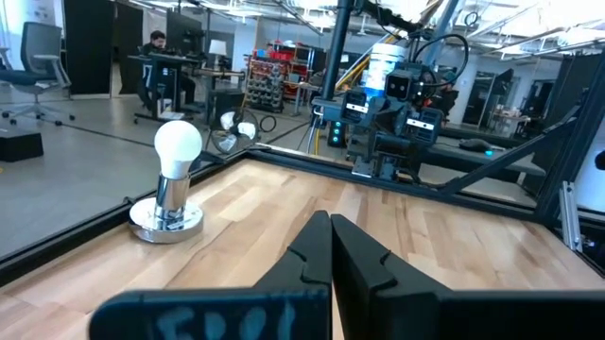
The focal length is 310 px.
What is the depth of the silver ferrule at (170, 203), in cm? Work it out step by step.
Physical size ≈ 4.6 cm
Edge pixels: (168, 219), (174, 179)
Size in the image = √((174 − 168)² + (219 − 179)²) = 40 px
Distance from the camera = focal length × physical size ÷ size in the image = 310 × 4.6 ÷ 40 = 35.6 cm
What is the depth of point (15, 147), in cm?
203.5
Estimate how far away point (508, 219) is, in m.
0.510
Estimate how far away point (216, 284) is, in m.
0.290
